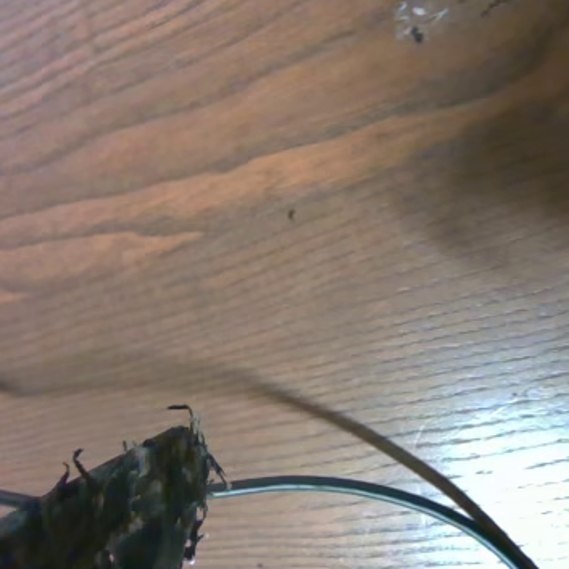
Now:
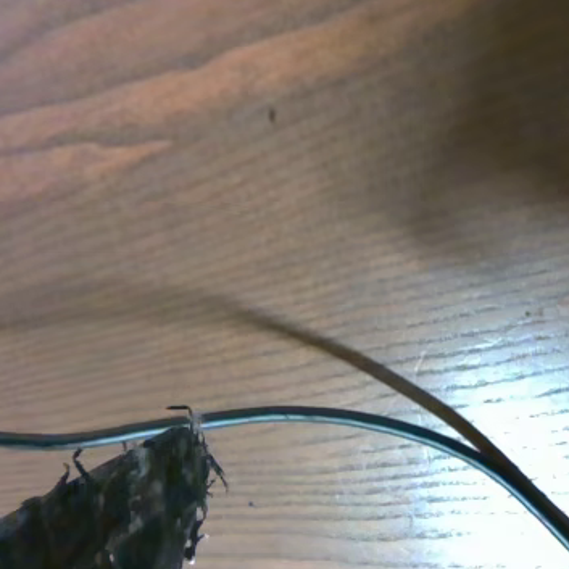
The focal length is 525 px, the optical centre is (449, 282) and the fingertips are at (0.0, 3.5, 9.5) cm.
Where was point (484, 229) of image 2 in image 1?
[476, 318]
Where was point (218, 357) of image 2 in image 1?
[235, 426]
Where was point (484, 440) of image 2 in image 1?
[476, 509]
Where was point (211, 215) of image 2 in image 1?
[235, 298]
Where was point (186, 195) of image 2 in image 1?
[212, 280]
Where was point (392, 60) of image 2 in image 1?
[397, 171]
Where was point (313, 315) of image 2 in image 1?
[323, 390]
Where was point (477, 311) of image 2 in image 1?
[470, 391]
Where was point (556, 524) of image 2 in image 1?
out of view
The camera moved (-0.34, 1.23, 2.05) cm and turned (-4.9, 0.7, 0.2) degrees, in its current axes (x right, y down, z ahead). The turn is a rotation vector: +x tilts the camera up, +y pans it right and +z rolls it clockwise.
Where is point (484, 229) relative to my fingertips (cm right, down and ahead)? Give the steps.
In image 1: (476, 318)
Lens distortion: small
With the camera's turn undone = (476, 318) rotated by (4.9, -0.7, -0.2) degrees = (470, 273)
Parallax in y = 273 − 229 = 44 px
Pixels from centre = 273 − 282 = -9 px
Depth = (focal length × move down − pixels from centre × move ahead) / parallax = (525 × 1.23 − (-9) × 2.05) / 44 = (645.75 − (-18.45)) / 44 = 664.2 / 44 = 15.1 cm
Right of the camera = (x − centre x) × depth / focal length = (484 − 449) × 15.1 / 525 = 1.0 cm
Down from the camera = (y − centre y) × depth / focal length = (229 − 282) × 15.1 / 525 = -1.5 cm
From the fingertips = (right, down, depth) − fingertips = (1.0, -1.5, 15.1) − (0.0, 3.5, 9.5) = (1.0, -5.0, 5.6) cm
Would the fingertips close on that exact spot? no
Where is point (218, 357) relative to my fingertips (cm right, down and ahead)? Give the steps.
In image 1: (235, 426)
Lens distortion: small
With the camera's turn undone = (235, 426) rotated by (4.9, -0.7, -0.2) degrees = (232, 380)
Parallax in y = 380 − 357 = 23 px
Pixels from centre = 380 − 282 = 98 px
Depth = (focal length × move down − pixels from centre × move ahead) / parallax = (525 × 1.23 − 98 × 2.05) / 23 = (645.75 − 200.9) / 23 = 444.85 / 23 = 19.3 cm
Right of the camera = (x − centre x) × depth / focal length = (218 − 449) × 19.3 / 525 = -8.5 cm
Down from the camera = (y − centre y) × depth / focal length = (357 − 282) × 19.3 / 525 = 2.8 cm
From the fingertips = (right, down, depth) − fingertips = (-8.5, 2.8, 19.3) − (0.0, 3.5, 9.5) = (-8.5, -0.7, 9.8) cm
Would the fingertips close on that exact spot? no
